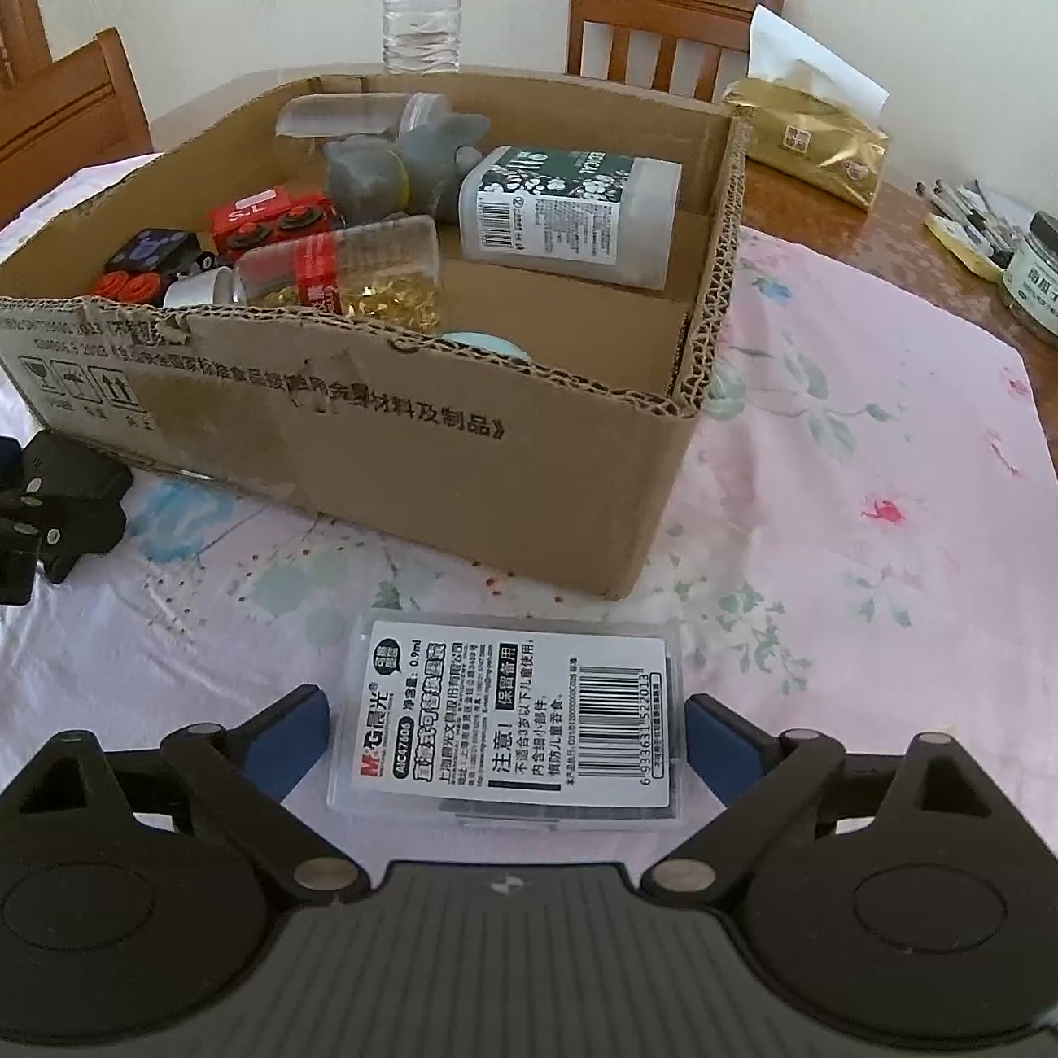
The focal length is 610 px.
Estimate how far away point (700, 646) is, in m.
0.166
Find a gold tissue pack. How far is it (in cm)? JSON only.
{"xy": [810, 137], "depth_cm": 31.9}
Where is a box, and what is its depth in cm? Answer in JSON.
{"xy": [444, 455], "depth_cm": 13.4}
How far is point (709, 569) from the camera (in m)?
0.179
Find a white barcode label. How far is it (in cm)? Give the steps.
Pixel: (511, 717)
Endpoints: (360, 705), (668, 726)
Size in the image = sqrt((668 - 360)^2 + (726 - 705)^2) = 309 px
Physical size: about 8.0 cm
Distance = focal length * physical size / size in the image = 610 * 8.0 / 309 = 15.8 cm
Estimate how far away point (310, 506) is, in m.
0.174
